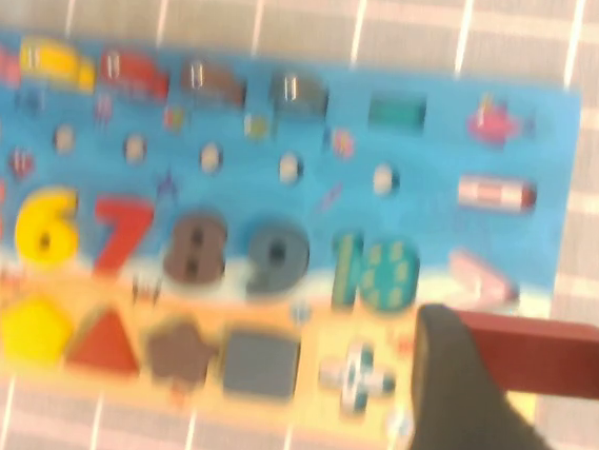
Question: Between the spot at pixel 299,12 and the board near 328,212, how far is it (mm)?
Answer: 100 mm

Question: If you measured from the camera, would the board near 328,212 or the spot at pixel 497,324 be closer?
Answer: the spot at pixel 497,324

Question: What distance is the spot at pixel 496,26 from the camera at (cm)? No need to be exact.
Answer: 30 cm

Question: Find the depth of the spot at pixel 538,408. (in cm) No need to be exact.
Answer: 29 cm

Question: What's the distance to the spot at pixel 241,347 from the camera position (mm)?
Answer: 311 mm

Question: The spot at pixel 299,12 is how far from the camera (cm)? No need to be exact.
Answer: 31 cm

